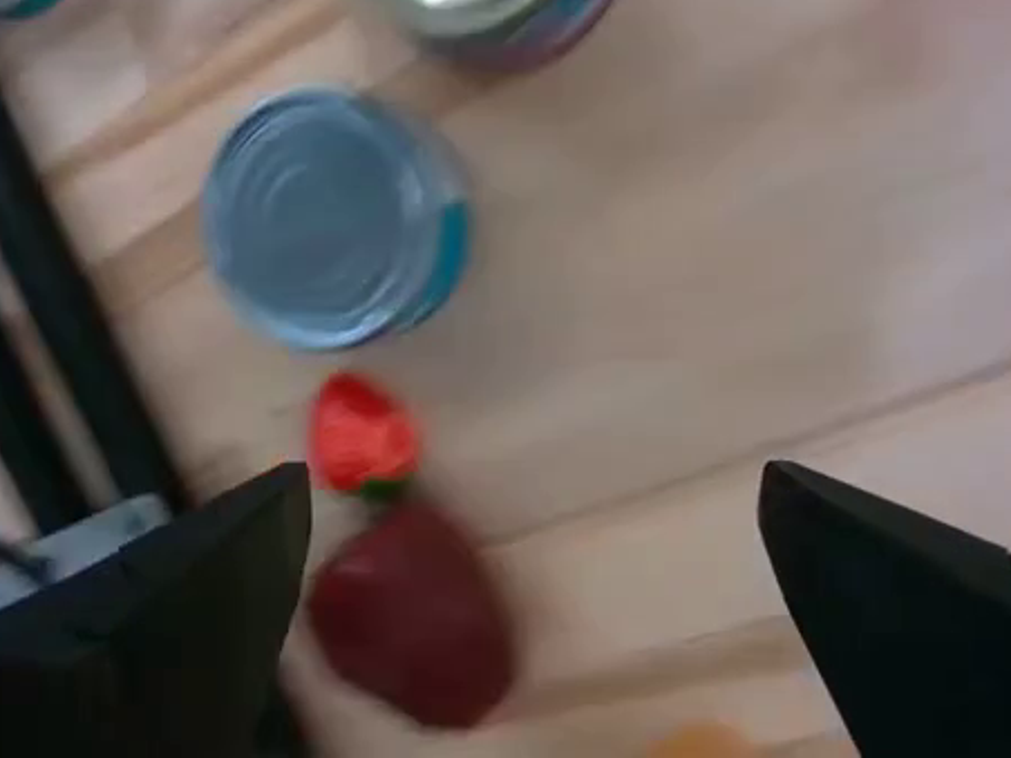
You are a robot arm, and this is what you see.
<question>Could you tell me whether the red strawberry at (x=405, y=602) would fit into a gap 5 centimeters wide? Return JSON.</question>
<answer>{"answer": false}</answer>
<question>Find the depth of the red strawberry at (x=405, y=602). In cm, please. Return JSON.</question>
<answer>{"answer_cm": 23.6}</answer>
